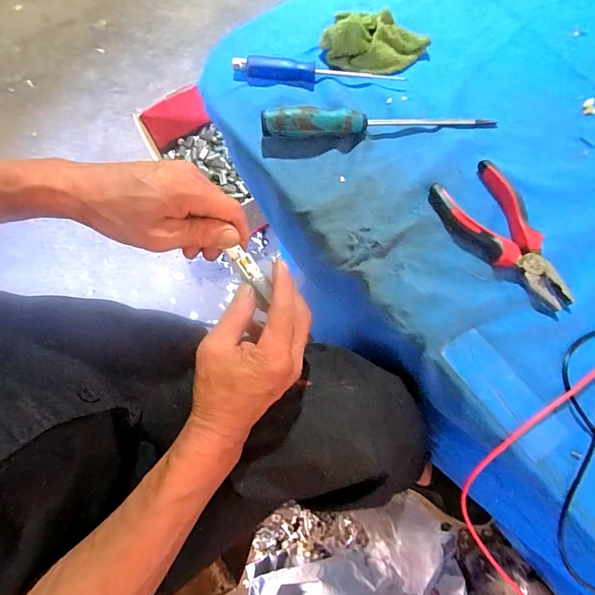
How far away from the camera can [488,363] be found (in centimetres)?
33.5

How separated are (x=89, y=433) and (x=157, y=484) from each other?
0.07 m

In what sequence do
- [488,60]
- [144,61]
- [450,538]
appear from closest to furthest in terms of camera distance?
[488,60] < [450,538] < [144,61]

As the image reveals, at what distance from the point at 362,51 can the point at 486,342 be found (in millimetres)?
338

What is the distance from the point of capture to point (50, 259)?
105.0 cm

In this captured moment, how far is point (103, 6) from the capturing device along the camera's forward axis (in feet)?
4.36

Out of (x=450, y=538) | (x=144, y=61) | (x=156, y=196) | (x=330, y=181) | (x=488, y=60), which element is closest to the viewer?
(x=156, y=196)

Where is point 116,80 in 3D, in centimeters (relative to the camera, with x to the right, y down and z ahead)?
(-59.1, -70.8, 123.7)

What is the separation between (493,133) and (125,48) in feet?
4.44

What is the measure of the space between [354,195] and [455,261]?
0.12 m

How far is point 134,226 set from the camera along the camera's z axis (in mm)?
284

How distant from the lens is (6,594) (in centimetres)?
25.0

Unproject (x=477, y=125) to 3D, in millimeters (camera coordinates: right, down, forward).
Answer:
(193, -184, 406)

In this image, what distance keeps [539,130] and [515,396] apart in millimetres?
289

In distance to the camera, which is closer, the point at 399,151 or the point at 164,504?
the point at 164,504

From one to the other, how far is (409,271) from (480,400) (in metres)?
0.13

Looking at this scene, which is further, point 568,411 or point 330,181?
point 330,181

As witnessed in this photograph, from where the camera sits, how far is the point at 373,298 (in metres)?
0.36

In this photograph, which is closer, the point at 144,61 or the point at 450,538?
the point at 450,538

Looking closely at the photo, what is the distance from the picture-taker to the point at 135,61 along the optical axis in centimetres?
125.4

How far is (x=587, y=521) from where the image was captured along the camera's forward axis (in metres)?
0.30

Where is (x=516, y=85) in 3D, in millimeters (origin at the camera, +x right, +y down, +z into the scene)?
(249, -241, 431)

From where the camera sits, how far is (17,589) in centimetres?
25.9
